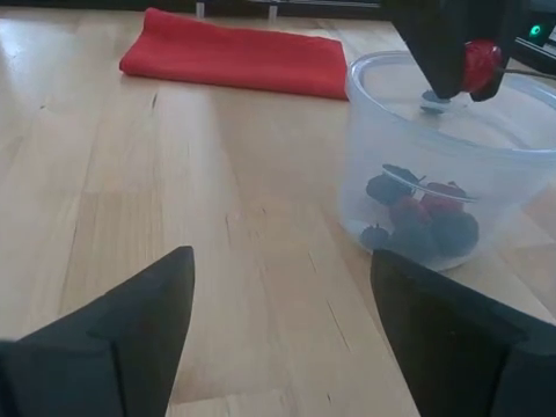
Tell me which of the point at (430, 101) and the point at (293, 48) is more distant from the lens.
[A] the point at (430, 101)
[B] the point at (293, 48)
B
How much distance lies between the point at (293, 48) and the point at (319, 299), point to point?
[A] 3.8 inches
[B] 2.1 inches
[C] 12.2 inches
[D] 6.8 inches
C
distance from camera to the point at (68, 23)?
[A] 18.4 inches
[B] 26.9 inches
A
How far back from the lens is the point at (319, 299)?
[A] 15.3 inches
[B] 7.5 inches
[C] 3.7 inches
B
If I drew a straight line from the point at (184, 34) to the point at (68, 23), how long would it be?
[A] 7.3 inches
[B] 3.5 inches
A
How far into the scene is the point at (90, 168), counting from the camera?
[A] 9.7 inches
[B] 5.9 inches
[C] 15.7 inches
A
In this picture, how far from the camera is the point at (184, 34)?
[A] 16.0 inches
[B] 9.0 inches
A
